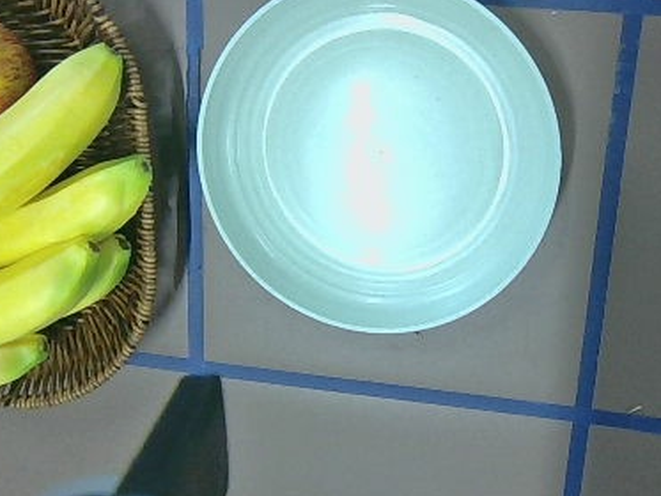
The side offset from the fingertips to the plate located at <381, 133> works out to 0.035 metres left.
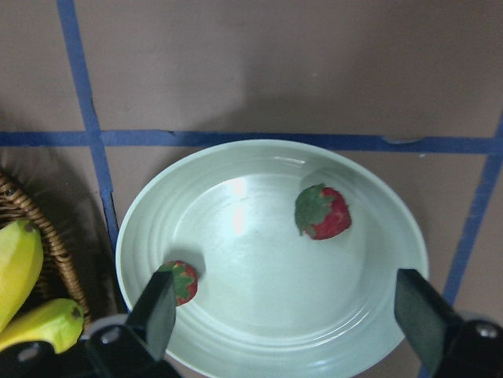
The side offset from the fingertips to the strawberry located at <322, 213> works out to 0.023 metres right.
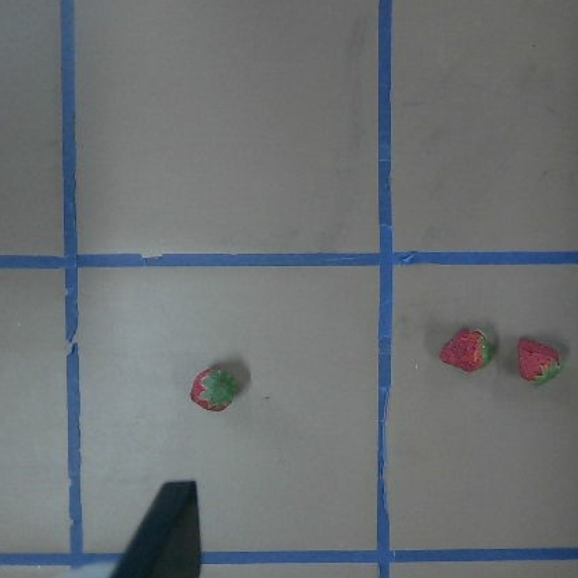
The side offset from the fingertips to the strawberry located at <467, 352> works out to 0.078 metres right.
